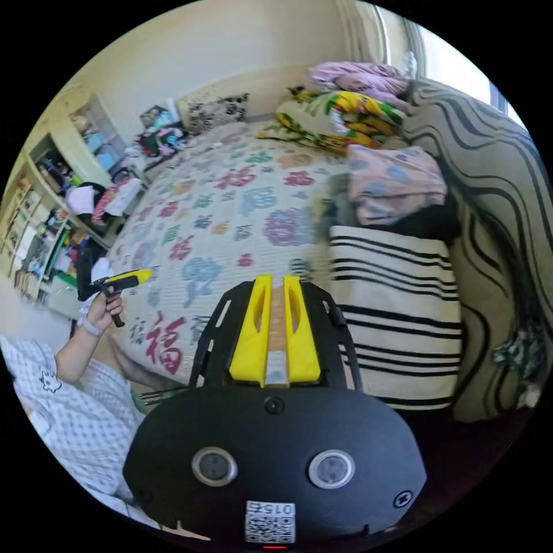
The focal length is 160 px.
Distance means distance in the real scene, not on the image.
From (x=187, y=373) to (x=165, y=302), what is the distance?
244mm

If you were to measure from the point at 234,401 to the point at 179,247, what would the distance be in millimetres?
649

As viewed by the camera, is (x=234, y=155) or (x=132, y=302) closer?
(x=132, y=302)

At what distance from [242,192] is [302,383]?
0.725m

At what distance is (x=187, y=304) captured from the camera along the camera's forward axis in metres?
0.456

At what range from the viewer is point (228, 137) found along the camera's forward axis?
102.0cm

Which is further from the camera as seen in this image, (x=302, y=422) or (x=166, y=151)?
(x=166, y=151)

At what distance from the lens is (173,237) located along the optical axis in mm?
599

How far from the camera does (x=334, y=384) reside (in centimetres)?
5.4

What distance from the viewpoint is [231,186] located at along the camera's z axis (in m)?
0.669

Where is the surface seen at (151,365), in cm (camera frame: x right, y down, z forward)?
(-41.6, 28.7, 40.3)

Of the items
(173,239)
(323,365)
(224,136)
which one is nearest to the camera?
(323,365)

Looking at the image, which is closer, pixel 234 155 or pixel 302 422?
pixel 302 422

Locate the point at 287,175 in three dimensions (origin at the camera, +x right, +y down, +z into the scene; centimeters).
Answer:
(5.2, -45.9, 63.5)

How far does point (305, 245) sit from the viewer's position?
46.7 centimetres

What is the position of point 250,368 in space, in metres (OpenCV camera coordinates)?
(-0.010, 0.037, 0.061)

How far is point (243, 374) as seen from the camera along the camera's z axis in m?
0.059

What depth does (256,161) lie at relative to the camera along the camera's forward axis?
2.445 feet

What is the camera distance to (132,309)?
0.487 meters

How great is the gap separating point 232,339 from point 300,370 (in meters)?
0.034

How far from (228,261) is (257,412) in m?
0.482

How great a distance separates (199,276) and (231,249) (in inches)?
5.37

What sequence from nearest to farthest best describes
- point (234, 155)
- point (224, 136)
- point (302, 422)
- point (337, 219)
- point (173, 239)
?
1. point (302, 422)
2. point (337, 219)
3. point (173, 239)
4. point (234, 155)
5. point (224, 136)
